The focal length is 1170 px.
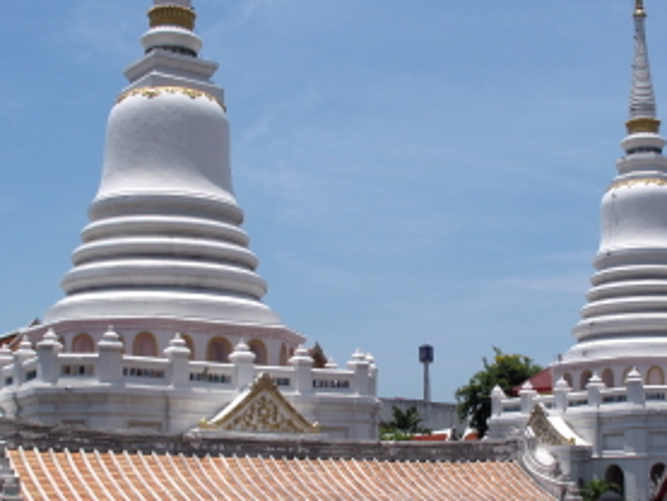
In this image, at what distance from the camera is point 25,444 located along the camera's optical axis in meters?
16.7

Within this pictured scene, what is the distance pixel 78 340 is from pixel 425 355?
48.8m

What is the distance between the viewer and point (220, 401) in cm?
2640

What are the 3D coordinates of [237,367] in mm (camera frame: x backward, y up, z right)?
(-26754, -2672, -2188)

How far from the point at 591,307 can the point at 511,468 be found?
23.5 m

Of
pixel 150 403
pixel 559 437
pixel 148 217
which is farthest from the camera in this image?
pixel 559 437

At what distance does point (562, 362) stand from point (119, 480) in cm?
2867

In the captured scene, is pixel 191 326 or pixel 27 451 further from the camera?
pixel 191 326

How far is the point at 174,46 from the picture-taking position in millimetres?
33260

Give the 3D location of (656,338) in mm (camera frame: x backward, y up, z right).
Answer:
(-41141, -3130, 11517)

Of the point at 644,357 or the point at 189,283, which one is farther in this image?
the point at 644,357

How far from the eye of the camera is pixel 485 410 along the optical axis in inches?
2332

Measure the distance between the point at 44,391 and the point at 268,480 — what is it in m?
9.12

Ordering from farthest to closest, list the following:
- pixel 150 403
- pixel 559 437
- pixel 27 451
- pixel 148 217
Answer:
pixel 559 437 → pixel 148 217 → pixel 150 403 → pixel 27 451

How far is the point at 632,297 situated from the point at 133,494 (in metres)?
29.4

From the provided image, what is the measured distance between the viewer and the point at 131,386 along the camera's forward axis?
2543 centimetres

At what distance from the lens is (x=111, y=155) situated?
105ft

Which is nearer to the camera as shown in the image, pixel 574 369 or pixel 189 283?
pixel 189 283

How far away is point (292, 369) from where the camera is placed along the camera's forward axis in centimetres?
2783

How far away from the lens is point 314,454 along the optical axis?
19.1 meters

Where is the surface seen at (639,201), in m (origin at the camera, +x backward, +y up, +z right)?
(-43.41, 1.84, 11.43)

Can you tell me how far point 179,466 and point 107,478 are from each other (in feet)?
4.22

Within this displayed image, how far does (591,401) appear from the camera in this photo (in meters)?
38.4
